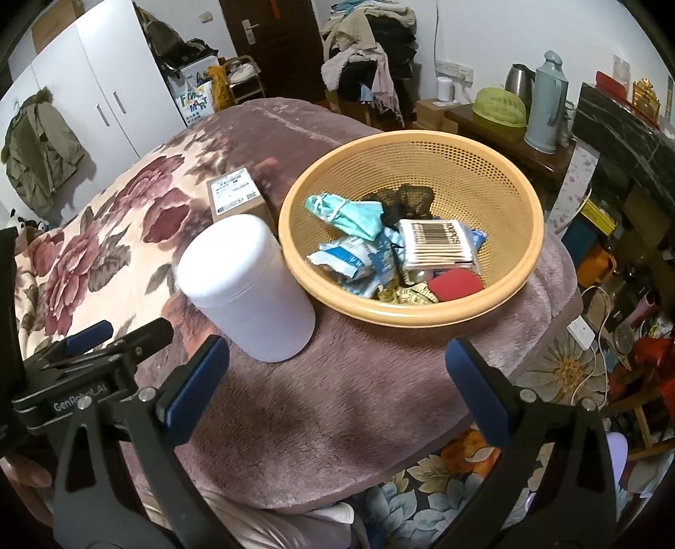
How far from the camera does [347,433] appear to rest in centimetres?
22.2

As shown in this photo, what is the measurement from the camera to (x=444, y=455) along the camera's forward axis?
0.568 metres

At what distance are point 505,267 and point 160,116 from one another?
1.953m

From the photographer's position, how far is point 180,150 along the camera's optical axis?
0.818 m

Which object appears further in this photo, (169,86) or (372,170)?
(169,86)

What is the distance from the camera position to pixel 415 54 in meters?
1.205

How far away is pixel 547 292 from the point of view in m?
0.263

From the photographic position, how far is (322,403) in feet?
0.799

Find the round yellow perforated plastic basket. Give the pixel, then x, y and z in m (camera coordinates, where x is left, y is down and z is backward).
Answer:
[411,228], at (-0.086, -0.045, -0.275)

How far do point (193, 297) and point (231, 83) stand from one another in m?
1.813

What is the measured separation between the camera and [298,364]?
10.94 inches

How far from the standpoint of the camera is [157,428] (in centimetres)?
5.2

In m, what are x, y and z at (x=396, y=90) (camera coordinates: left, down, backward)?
(-0.389, -1.115, -1.303)

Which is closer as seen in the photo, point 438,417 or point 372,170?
point 438,417

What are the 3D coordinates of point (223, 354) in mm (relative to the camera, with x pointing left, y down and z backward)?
(47, 37, -100)

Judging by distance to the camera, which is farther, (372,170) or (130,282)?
(130,282)

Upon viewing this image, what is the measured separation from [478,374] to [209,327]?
34.3 centimetres

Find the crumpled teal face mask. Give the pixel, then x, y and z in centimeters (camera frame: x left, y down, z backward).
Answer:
[349, 215], at (-1.8, -5.9, -27.9)

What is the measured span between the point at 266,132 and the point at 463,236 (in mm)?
634
